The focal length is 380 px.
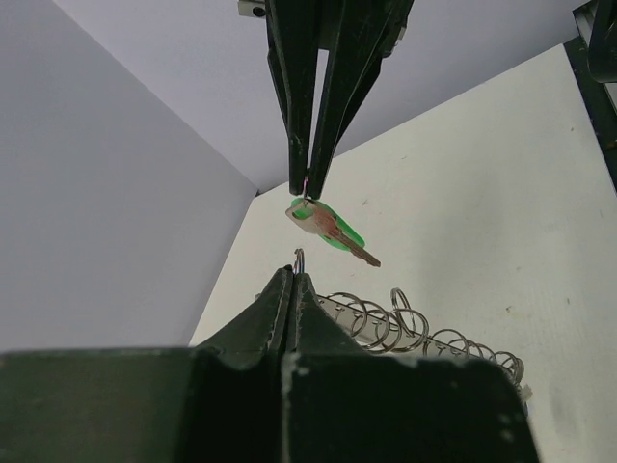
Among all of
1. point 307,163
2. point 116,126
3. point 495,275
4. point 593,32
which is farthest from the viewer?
point 116,126

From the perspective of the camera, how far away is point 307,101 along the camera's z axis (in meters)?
0.142

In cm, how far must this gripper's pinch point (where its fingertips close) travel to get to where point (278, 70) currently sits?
9.4

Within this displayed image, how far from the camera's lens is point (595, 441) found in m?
0.266

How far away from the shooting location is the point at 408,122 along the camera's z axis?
27.40 inches

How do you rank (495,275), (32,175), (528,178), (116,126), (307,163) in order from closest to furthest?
(307,163) < (495,275) < (528,178) < (32,175) < (116,126)

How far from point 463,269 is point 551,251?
89 mm

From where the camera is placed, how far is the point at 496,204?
1.477ft

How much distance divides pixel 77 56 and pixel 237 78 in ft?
1.029

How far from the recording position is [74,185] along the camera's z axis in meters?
0.674

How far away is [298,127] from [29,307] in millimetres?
624

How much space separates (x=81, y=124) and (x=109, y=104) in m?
0.081

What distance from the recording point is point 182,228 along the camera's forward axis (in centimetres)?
81.9

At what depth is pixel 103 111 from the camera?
0.751 meters

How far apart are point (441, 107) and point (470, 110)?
0.070m

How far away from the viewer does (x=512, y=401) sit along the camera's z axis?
3.1 cm

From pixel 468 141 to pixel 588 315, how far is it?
31.5 centimetres

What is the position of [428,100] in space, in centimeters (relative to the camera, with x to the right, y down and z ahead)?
(23.1, -25.6, 71.5)

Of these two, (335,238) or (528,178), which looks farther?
(528,178)

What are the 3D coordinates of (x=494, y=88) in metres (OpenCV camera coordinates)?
(0.293, -0.231, 0.588)

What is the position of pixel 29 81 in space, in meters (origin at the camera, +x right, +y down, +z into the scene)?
(-0.488, -0.272, 0.660)

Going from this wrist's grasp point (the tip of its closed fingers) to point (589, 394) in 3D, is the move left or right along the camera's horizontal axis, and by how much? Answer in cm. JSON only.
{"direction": "right", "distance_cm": 21.9}

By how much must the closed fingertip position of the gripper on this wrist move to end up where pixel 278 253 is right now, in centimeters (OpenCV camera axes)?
(-4.9, 1.6, 57.9)

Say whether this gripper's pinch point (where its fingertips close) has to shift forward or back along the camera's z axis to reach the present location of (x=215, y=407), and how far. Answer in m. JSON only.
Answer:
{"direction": "back", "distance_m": 0.107}

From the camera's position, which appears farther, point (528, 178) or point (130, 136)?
point (130, 136)

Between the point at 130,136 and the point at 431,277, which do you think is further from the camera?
the point at 130,136

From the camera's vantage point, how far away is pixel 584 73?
1.579 ft
